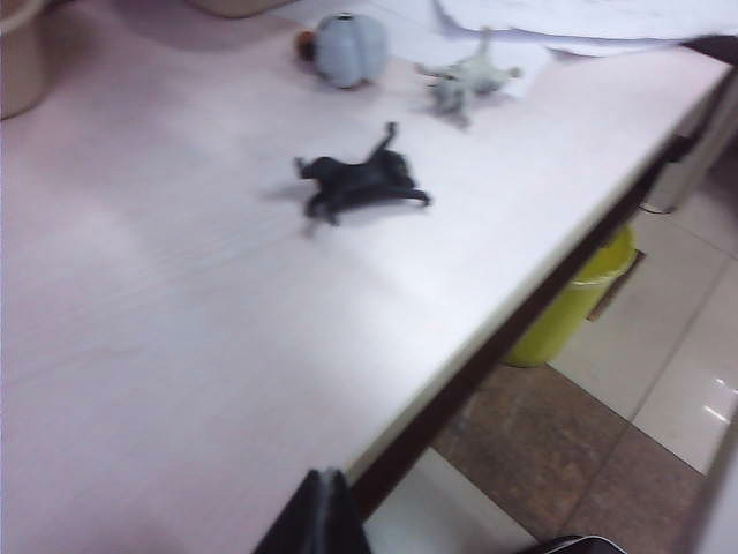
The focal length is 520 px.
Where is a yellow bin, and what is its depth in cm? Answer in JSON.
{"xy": [570, 308], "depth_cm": 87.7}
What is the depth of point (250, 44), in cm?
32.1
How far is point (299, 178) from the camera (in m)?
0.247
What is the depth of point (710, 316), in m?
1.109
